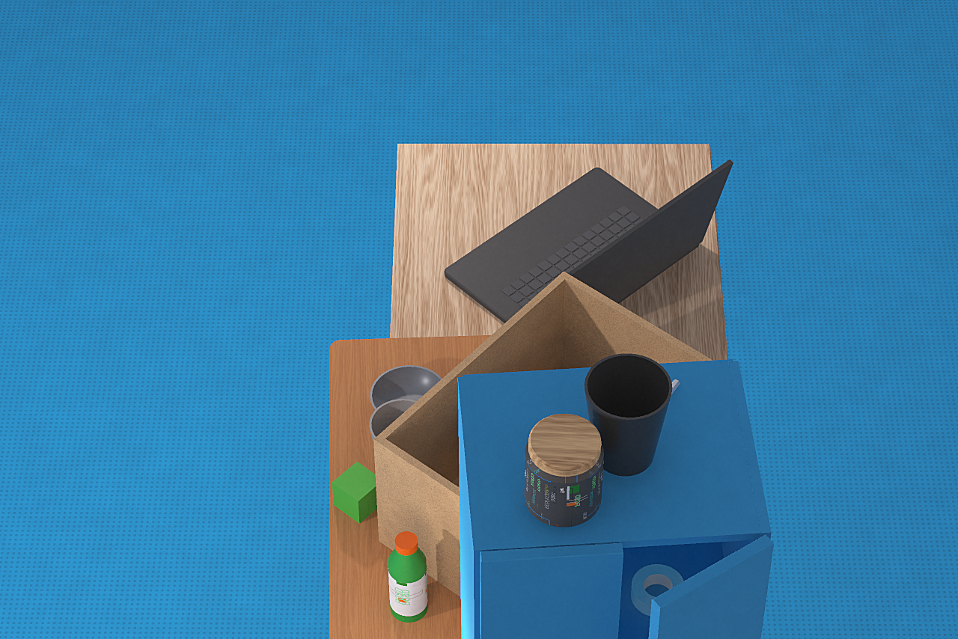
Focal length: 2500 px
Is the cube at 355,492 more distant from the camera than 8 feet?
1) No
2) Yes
2) Yes
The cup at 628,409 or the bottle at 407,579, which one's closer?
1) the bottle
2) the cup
2) the cup
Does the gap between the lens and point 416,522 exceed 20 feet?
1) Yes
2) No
2) No
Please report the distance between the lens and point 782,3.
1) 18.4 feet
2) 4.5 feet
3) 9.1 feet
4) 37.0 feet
1) 18.4 feet
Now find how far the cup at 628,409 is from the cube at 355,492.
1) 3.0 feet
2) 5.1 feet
1) 3.0 feet
